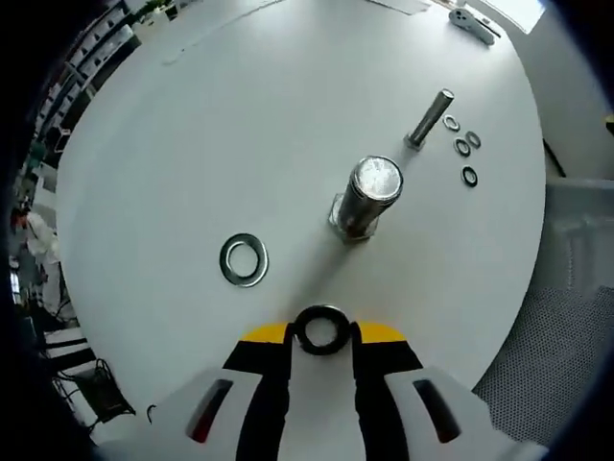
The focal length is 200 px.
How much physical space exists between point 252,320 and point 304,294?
0.137 ft

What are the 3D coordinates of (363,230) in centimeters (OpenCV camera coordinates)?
(2.6, -0.2, 11.7)

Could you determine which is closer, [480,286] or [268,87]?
[480,286]

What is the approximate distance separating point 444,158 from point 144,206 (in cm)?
27.5

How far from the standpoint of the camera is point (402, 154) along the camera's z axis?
5.52 inches

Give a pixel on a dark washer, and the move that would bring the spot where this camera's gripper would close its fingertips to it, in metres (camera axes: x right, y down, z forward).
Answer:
(322,328), offset (0.005, 0.013, 0.001)

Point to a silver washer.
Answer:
(245, 260)

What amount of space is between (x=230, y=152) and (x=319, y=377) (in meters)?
0.185

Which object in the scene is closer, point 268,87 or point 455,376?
point 455,376

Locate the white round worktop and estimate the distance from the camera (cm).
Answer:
(192, 125), 15.0 cm

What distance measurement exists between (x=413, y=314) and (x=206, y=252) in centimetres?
15.6

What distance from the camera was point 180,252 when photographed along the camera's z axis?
13.4cm

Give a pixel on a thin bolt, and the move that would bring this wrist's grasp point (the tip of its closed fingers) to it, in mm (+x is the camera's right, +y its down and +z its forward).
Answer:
(429, 117), offset (77, -128, -19)

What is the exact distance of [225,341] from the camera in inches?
4.91

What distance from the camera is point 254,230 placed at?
0.135 metres

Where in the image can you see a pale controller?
[474, 23]

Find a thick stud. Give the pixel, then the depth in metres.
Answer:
(365, 195), 0.068 metres

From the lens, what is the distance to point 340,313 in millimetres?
124

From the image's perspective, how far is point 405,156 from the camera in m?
0.140

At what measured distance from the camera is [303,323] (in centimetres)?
12.3

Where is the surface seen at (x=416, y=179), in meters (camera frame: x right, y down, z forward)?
(0.074, -0.041, 0.137)

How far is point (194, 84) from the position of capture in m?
0.160
